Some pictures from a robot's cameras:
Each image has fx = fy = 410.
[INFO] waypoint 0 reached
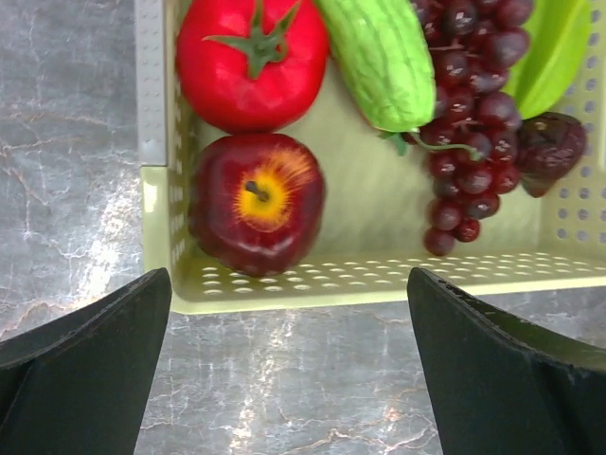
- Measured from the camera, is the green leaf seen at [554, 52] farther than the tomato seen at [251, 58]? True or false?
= True
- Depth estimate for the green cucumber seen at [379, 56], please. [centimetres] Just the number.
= 19.7
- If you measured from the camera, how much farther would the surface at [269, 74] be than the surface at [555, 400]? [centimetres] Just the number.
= 13.2
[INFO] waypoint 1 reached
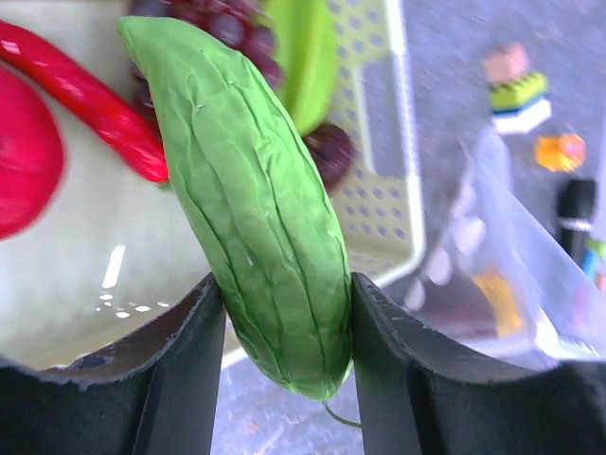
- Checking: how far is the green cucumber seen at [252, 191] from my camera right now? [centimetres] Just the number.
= 10.9
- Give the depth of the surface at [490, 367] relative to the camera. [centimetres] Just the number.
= 6.7
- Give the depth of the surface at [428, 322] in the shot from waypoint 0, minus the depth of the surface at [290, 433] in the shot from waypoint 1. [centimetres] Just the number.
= -22.3
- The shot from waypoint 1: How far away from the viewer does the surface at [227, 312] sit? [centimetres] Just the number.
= 10.6
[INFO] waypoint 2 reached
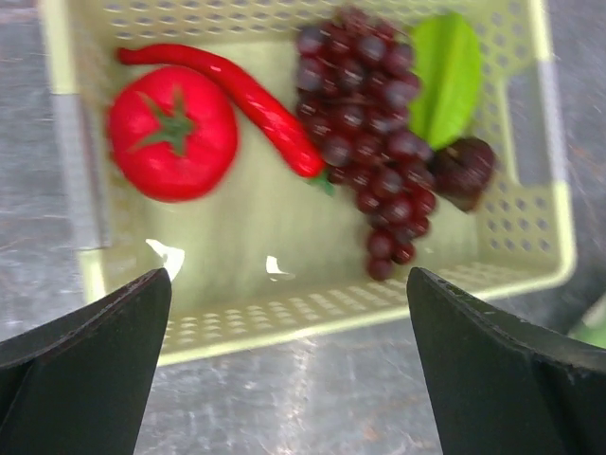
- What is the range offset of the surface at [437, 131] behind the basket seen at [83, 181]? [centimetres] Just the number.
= 9.5
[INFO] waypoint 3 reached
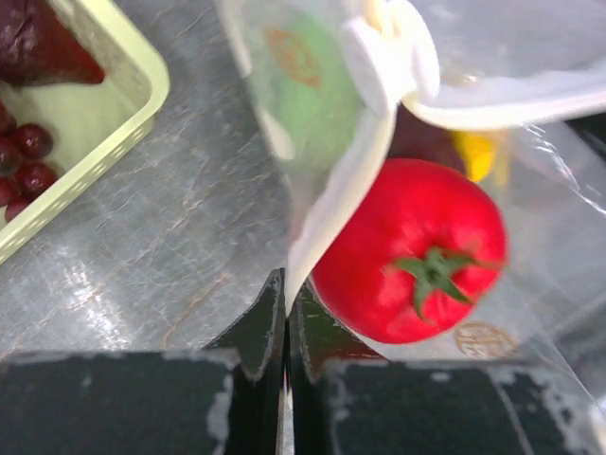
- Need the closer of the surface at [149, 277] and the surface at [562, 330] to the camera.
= surface at [149, 277]
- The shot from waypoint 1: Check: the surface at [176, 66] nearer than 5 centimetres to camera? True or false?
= False
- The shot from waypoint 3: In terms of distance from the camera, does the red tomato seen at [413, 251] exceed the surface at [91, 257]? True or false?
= False
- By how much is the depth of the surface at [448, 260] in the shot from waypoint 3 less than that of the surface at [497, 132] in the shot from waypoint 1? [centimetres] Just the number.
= 33.5
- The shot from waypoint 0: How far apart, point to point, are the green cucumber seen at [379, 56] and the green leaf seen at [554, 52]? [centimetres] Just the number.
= 13.0
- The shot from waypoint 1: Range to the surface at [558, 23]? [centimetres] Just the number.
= 54.7
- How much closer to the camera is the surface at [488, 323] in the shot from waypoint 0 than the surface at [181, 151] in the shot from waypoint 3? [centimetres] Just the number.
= 17.6
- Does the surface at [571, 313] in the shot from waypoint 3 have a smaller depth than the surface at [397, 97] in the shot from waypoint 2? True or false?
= False
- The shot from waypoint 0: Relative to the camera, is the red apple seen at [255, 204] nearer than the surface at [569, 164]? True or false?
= True
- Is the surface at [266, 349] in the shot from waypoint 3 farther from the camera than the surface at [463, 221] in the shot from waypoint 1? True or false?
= False
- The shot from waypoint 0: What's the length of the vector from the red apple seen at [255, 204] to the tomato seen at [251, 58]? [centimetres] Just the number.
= 7.1
